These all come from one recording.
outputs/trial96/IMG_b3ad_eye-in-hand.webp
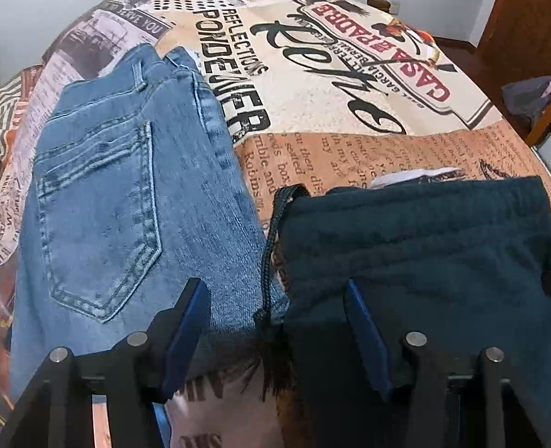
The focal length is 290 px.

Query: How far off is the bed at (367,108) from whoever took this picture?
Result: about 259 mm
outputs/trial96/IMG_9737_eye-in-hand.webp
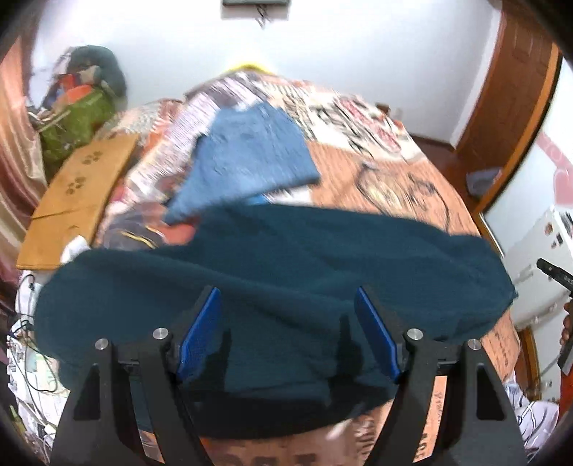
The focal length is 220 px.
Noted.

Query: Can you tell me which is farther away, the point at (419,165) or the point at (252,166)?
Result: the point at (419,165)
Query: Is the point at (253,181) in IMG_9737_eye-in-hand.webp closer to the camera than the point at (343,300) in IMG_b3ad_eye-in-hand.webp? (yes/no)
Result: no
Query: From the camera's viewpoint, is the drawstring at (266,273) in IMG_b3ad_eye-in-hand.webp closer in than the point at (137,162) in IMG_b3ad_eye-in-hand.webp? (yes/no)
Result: yes
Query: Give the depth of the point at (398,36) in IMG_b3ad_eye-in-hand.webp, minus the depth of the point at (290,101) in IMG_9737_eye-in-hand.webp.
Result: -270 mm
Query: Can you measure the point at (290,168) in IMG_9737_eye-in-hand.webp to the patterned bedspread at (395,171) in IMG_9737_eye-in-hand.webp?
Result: about 270 mm
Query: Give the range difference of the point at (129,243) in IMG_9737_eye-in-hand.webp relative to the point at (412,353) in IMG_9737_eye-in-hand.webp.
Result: about 220 mm
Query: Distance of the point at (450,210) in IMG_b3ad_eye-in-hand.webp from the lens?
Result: about 118 mm
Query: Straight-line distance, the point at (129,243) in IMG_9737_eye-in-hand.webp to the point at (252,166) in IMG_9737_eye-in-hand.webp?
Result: about 233 mm
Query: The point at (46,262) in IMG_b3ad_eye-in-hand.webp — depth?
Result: about 156 mm
